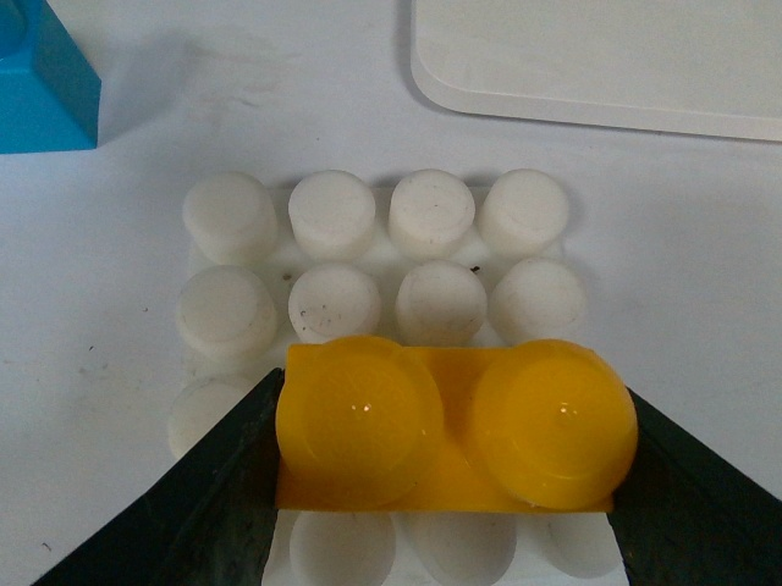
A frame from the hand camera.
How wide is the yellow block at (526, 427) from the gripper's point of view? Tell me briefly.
Edge to edge, the yellow block at (526, 427) spans 2.8 cm.
